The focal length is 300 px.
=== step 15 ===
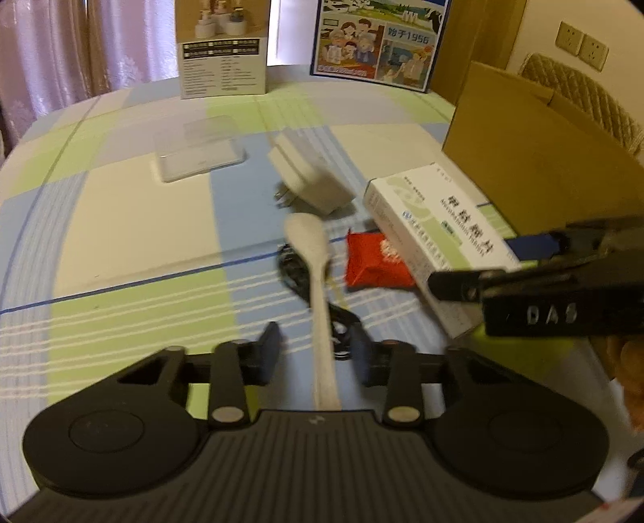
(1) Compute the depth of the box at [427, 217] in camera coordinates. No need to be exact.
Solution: Depth: 19 centimetres.
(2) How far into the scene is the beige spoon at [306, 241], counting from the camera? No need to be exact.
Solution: Estimated at 20 centimetres.
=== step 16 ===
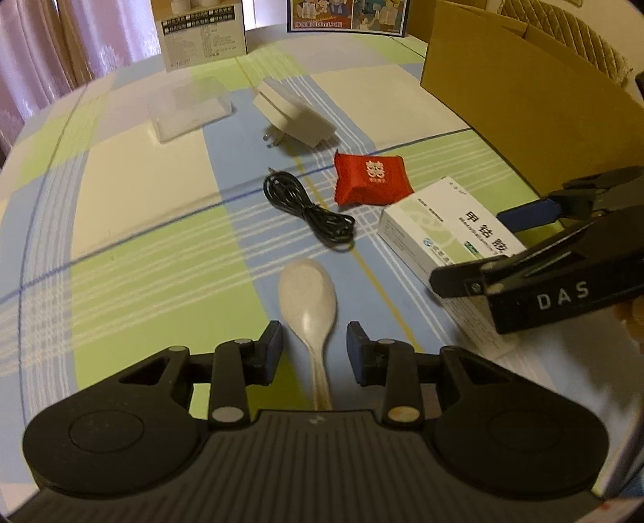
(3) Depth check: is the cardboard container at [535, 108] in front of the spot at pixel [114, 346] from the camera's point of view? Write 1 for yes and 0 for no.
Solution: 0
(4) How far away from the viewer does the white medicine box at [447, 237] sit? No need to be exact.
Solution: About 18 centimetres from the camera.
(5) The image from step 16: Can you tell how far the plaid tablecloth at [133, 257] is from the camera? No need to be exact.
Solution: Close to 19 centimetres.
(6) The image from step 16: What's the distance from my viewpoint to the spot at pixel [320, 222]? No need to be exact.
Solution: About 20 centimetres.
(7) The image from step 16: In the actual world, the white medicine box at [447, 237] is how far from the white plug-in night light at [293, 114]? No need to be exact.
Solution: Somewhere around 14 centimetres.
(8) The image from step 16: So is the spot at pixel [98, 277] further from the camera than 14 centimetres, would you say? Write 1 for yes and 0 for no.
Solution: 1
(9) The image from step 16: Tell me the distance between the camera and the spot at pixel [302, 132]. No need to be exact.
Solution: Estimated at 22 centimetres.
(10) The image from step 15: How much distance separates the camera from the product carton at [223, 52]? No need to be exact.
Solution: It's roughly 33 centimetres from the lens.
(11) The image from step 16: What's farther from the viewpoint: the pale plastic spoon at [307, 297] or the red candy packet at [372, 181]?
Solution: The red candy packet is deeper.
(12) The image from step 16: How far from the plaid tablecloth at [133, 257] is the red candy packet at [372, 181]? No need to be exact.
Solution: About 18 centimetres, straight-line.
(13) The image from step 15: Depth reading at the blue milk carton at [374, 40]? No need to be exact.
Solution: Looks like 41 centimetres.
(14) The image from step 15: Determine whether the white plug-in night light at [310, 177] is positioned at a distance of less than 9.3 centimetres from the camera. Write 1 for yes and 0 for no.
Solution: 0
